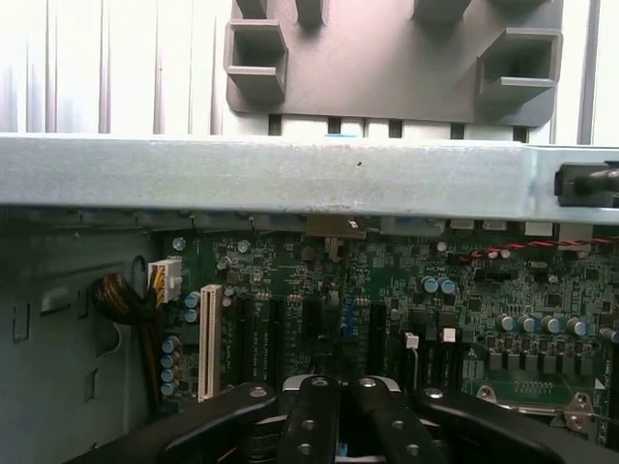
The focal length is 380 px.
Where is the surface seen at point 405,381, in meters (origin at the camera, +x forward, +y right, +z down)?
(0.220, 0.056, 0.084)

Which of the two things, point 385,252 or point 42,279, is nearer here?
point 42,279

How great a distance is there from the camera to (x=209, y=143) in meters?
0.085

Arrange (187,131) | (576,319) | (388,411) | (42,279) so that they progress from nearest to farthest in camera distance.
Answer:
(388,411)
(42,279)
(576,319)
(187,131)

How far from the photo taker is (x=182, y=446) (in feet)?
0.266

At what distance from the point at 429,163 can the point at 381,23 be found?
0.202 meters

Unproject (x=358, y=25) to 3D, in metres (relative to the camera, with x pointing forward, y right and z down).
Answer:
(0.243, 0.032, -0.136)

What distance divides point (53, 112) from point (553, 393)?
0.373 meters

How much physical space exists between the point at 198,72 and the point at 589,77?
0.254m

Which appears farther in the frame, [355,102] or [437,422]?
[355,102]

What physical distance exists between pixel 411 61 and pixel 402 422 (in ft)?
0.738

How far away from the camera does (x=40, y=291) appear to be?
0.494ft

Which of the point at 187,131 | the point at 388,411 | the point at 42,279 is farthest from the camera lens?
the point at 187,131

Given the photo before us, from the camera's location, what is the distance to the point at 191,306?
23.3 centimetres

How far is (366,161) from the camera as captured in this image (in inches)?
3.25

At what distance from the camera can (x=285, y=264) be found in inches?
9.32

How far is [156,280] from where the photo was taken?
0.212m

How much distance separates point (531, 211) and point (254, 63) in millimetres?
207

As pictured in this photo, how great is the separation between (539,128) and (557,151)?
0.194m

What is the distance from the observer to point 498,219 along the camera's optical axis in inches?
3.21

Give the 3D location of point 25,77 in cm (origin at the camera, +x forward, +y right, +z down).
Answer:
(26.3, -19.8, -11.1)

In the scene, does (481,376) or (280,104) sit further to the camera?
(280,104)

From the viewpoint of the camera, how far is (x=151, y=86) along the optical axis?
0.258m
